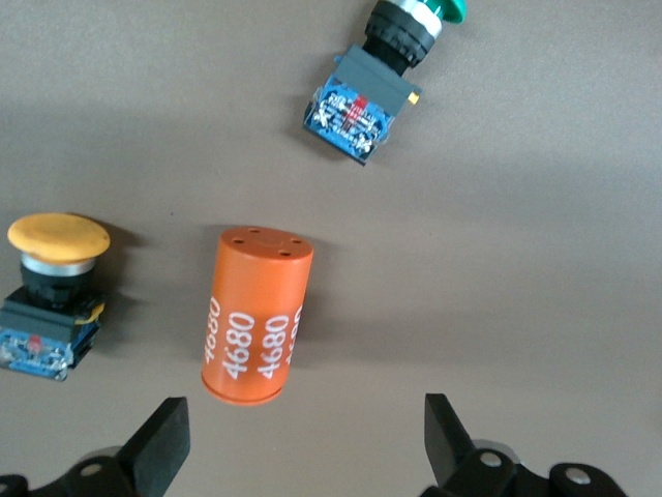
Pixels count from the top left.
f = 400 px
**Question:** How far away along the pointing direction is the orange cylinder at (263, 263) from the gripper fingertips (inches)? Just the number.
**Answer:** 0.7

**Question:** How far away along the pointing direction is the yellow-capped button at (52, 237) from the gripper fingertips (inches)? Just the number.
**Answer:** 0.9

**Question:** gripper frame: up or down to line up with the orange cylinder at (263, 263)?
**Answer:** up

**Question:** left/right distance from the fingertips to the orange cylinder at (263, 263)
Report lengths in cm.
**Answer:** left by 2.1

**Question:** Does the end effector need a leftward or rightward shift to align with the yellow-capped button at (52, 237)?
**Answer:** left

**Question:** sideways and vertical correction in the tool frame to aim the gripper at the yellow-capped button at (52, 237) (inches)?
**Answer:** left by 4.6, up by 2.7

